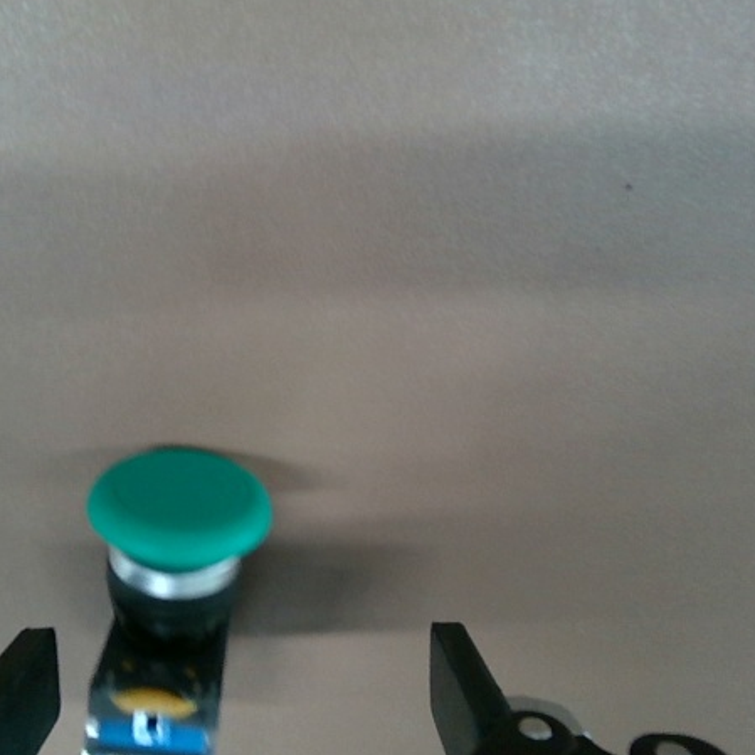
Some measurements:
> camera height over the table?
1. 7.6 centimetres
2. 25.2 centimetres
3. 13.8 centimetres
3. 13.8 centimetres
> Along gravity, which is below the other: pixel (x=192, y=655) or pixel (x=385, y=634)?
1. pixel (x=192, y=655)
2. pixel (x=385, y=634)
2. pixel (x=385, y=634)
